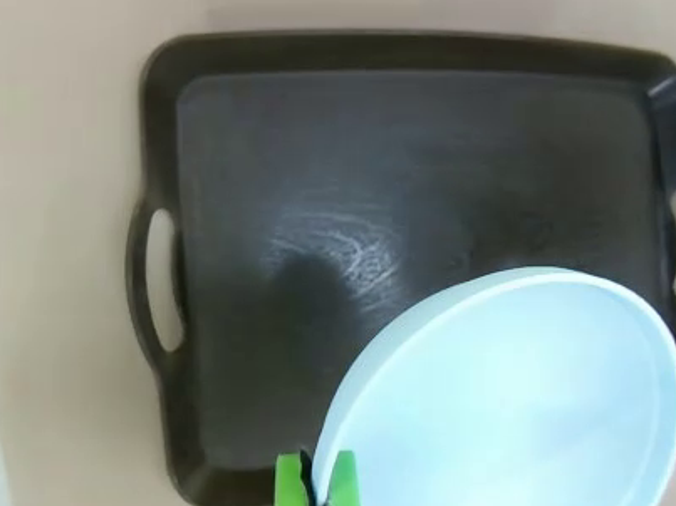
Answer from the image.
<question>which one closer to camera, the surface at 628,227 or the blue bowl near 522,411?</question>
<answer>the blue bowl near 522,411</answer>
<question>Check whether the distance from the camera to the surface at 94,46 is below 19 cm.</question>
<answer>no</answer>
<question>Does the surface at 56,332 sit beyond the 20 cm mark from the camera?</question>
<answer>yes</answer>
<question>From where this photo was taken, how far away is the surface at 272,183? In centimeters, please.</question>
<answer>37.7 cm</answer>
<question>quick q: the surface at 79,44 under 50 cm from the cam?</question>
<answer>yes</answer>
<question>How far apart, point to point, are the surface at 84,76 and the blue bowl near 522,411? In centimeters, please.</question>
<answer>31.3 cm</answer>
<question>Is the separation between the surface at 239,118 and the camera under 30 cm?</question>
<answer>no</answer>
